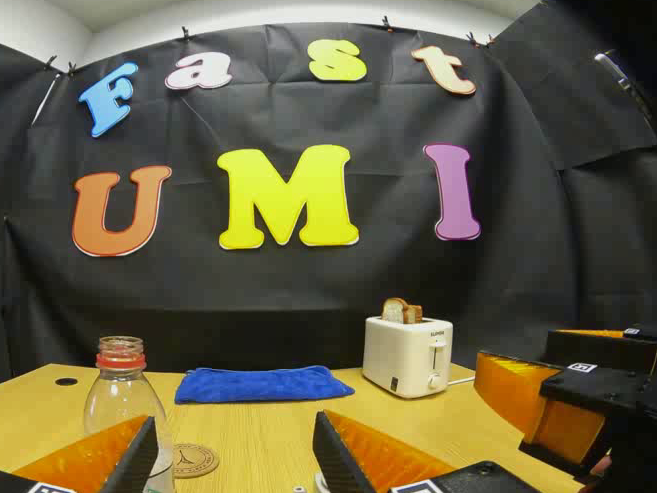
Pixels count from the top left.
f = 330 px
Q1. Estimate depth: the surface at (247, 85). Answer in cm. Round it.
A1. 84

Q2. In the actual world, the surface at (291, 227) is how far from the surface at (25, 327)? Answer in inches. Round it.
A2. 31

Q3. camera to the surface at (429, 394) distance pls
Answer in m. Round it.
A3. 0.49

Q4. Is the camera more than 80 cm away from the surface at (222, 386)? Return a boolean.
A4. false

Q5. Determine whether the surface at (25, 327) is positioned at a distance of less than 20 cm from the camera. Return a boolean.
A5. false

